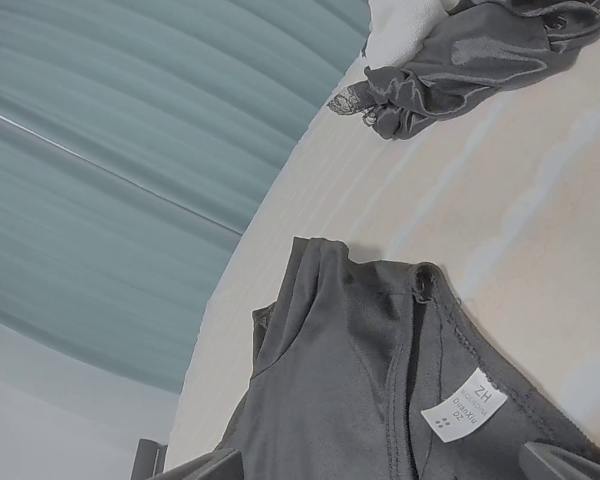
**Estimate depth: the surface at (x=484, y=182). Give it in millimeters. Digits only.**
155

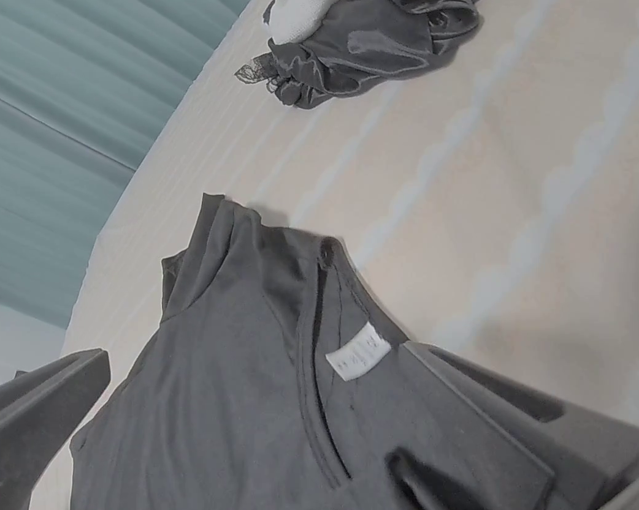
**Estimate depth: the surface at (x=235, y=456). Give it in millimeters. Digits only.**
205

